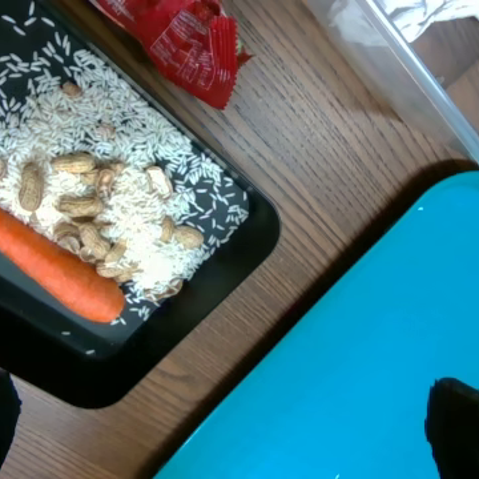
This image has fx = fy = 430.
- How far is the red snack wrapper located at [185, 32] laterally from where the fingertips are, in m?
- left: 0.018 m
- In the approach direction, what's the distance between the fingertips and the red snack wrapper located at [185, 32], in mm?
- 164 mm
